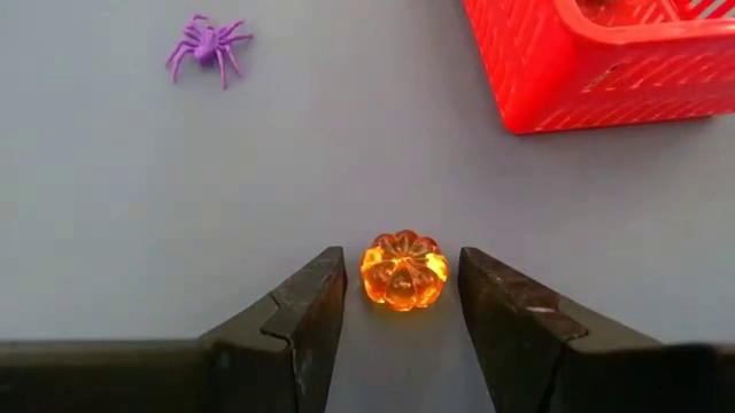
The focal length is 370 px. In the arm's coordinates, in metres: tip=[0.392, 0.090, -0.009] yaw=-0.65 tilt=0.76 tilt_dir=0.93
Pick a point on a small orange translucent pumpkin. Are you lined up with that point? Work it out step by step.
Small orange translucent pumpkin: pixel (402, 272)
Where the gripper would land if it went straight down: (399, 269)
Error right in the image ≈ 0.000 m
Error up in the image ≈ -0.003 m
Image right, in the arm's axes = (cos(yaw), sin(yaw)) = (cos(-0.65), sin(-0.65)) = (0.796, -0.605)
Image up, in the arm's axes = (-sin(yaw), cos(yaw)) = (0.605, 0.796)
Move = error right × image right + error up × image up = 0.000 × (0.796, -0.605) + (-0.003) × (0.605, 0.796) = (-0.002, -0.002) m
Goal = tip + move = (0.392, 0.090) + (-0.002, -0.002) = (0.390, 0.088) m
Distance to move = √((-0.002)² + (-0.002)²) = 0.003 m
Lined up (within 0.02 m)? 0.003 < 0.02, so yes
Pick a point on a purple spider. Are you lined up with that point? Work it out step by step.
Purple spider: pixel (208, 49)
Where the gripper would land if it went straight down: (399, 269)
Error right in the image ≈ -0.068 m
Error up in the image ≈ 0.079 m
Image right, in the arm's axes = (cos(yaw), sin(yaw)) = (cos(-0.65), sin(-0.65)) = (0.796, -0.605)
Image up, in the arm's axes = (-sin(yaw), cos(yaw)) = (0.605, 0.796)
Move = error right × image right + error up × image up = -0.068 × (0.796, -0.605) + 0.079 × (0.605, 0.796) = (-0.006, 0.104) m
Goal = tip + move = (0.392, 0.090) + (-0.006, 0.104) = (0.386, 0.194) m
Distance to move = √((-0.006)² + 0.104²) = 0.104 m
Lined up (within 0.02 m)? 0.104 ≥ 0.02, so no
